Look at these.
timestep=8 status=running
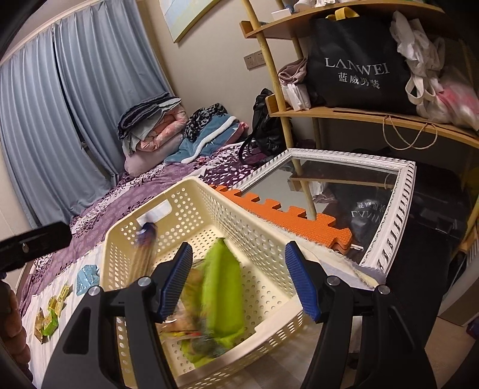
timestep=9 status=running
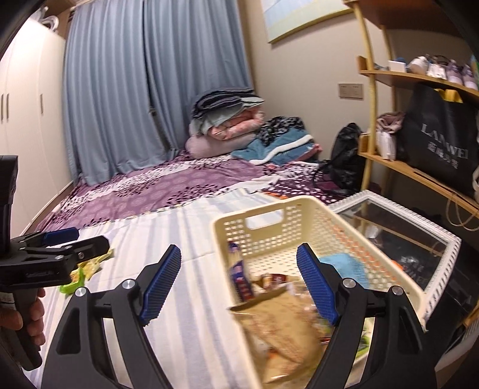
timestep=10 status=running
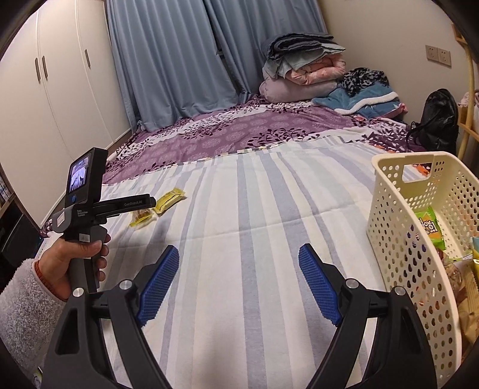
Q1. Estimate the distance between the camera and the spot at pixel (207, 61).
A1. Approximately 1121 mm.

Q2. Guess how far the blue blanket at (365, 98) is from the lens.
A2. Approximately 763 mm.

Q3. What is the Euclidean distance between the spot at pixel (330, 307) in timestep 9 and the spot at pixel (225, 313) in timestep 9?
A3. Approximately 227 mm.

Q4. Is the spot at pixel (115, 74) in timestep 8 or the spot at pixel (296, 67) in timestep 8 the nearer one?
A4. The spot at pixel (296, 67) in timestep 8.

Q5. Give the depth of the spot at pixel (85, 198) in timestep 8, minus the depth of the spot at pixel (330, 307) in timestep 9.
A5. 1142 mm.

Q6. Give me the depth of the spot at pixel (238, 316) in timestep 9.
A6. Approximately 133 mm.

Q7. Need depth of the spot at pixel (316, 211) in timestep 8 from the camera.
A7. Approximately 313 mm.

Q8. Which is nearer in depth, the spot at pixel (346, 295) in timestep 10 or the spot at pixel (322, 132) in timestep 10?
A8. The spot at pixel (346, 295) in timestep 10.

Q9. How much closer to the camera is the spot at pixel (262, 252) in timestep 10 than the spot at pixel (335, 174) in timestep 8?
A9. 158 mm.

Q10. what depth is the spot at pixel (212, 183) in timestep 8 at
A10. Approximately 767 mm.

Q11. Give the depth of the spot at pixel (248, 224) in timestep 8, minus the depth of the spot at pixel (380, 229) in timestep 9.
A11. -187 mm.

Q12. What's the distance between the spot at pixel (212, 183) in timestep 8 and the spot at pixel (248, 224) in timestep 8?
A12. Approximately 606 mm.

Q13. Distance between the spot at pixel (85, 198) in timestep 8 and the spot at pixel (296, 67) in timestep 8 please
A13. Approximately 1752 mm.

